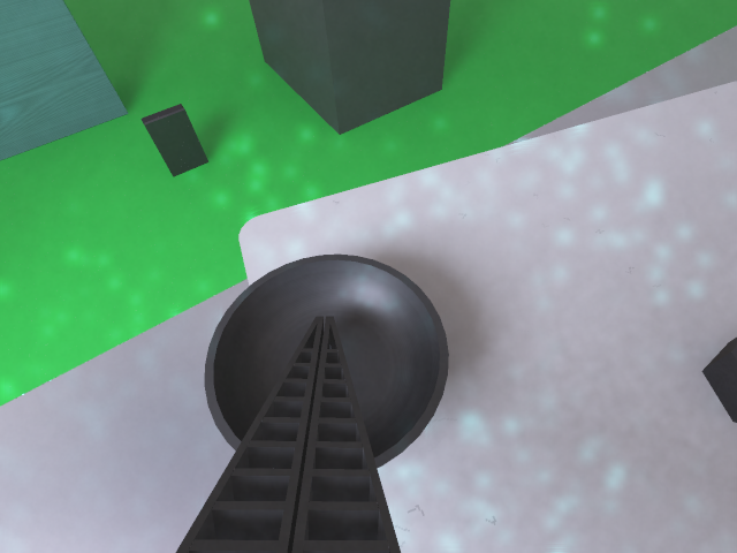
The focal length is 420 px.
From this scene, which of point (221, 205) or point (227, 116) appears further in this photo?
point (227, 116)

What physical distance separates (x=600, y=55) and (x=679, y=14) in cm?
53.5

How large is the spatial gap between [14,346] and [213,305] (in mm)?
1229

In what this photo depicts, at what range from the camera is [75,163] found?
4.874ft

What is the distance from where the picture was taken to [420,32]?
4.561 ft

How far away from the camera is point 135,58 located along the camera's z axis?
189.1 centimetres

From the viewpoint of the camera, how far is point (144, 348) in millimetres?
174

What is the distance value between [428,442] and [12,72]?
6.012ft

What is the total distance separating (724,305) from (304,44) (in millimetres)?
1472

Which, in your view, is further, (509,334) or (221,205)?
(221,205)

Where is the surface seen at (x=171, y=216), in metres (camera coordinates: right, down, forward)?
(-0.612, -0.187, 1.312)

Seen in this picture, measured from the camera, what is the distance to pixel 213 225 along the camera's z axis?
1.28 meters

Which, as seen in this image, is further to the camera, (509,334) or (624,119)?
(624,119)

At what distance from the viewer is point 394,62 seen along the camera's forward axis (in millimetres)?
1413

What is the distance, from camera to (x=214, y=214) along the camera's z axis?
1.30 m

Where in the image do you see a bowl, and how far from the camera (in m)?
[372, 338], 0.166 m

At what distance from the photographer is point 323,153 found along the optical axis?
144.5cm

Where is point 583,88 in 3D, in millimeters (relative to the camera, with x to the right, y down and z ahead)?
(805, -705, 1586)
